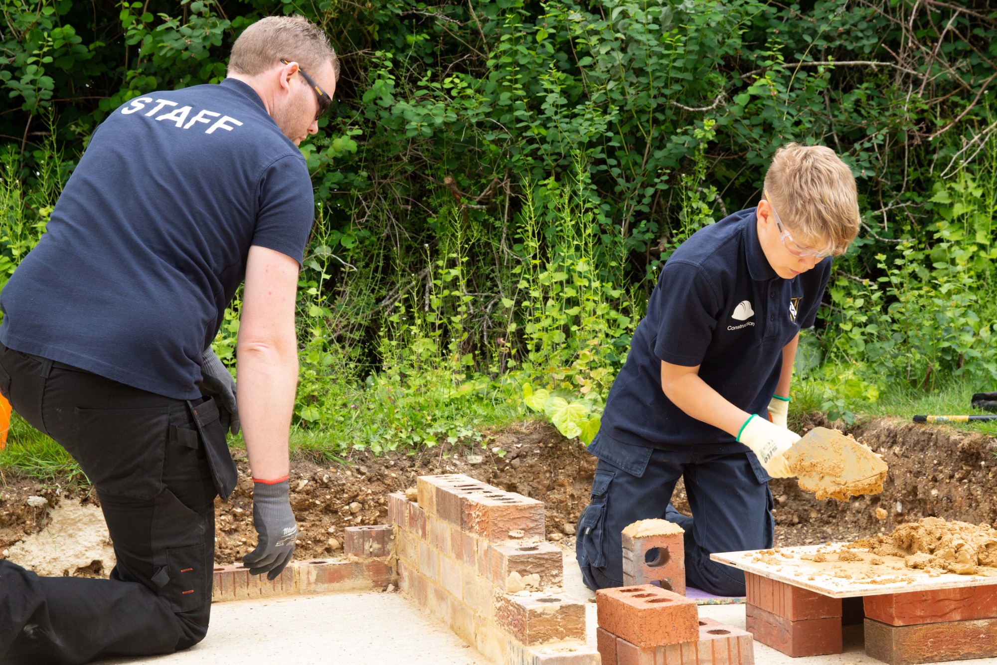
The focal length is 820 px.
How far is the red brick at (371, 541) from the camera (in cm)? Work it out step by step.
Endpoints: (343, 541), (392, 541)
Physical span: about 18.5 cm
Apparent span = 392 - 343 = 49 px
Distance = focal length * physical span / apparent span = 820 * 18.5 / 49 = 309.6 cm
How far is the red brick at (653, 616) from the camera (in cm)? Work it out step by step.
Endpoints: (597, 620), (697, 610)
Physical span: about 23.6 cm
Apparent span = sqrt((697 - 597)^2 + (620 - 610)^2) = 100 px
Distance = focal length * physical span / apparent span = 820 * 23.6 / 100 = 193.5 cm
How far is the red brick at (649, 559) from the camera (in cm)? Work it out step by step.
Endpoints: (622, 563), (684, 563)
Physical span: about 19.0 cm
Apparent span = 684 - 622 = 62 px
Distance = focal length * physical span / apparent span = 820 * 19.0 / 62 = 251.3 cm
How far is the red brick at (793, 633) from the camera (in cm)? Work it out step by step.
Endpoints: (745, 626), (841, 641)
Physical span: about 27.8 cm
Apparent span = sqrt((841 - 745)^2 + (641 - 626)^2) = 97 px
Distance = focal length * physical span / apparent span = 820 * 27.8 / 97 = 235.0 cm
